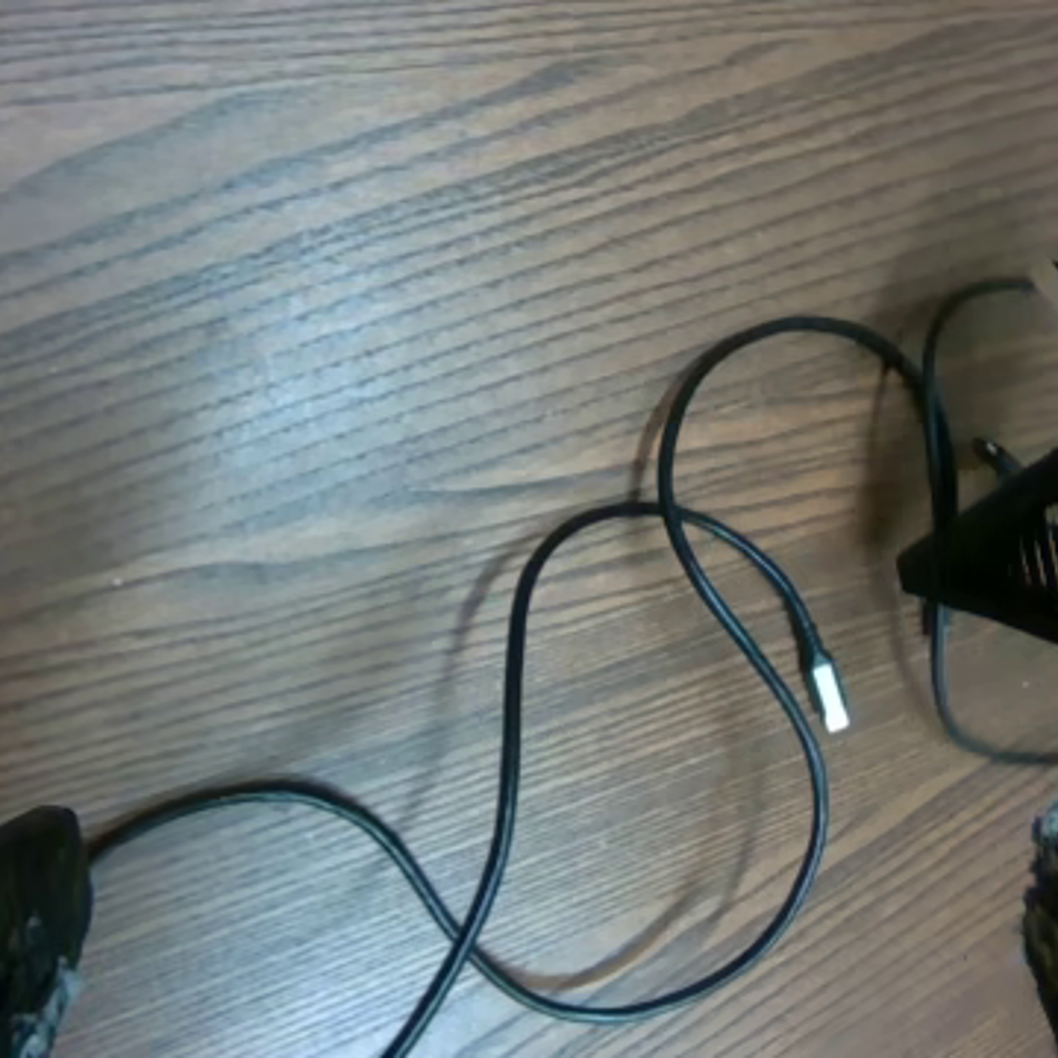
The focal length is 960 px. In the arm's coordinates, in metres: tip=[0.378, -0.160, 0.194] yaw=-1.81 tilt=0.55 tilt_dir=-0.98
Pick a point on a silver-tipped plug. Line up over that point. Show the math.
Silver-tipped plug: at (830, 700)
Spot straight below the gripper: (306, 604)
Error right in the image ≈ 0.185 m
Error up in the image ≈ -0.042 m
Image right, in the arm's axes = (cos(yaw), sin(yaw)) = (cos(-1.81), sin(-1.81)) = (-0.237, -0.972)
Image up, in the arm's axes = (-sin(yaw), cos(yaw)) = (0.972, -0.237)
Move = error right × image right + error up × image up = 0.185 × (-0.237, -0.972) + (-0.042) × (0.972, -0.237) = (-0.085, -0.170) m
Target = tip + move = (0.378, -0.160) + (-0.085, -0.170) = (0.293, -0.330) m
Length of the move = √((-0.085)² + (-0.170)²) = 0.190 m
Lined up before the move (within 0.02 m)? 0.190 ≥ 0.02, so no
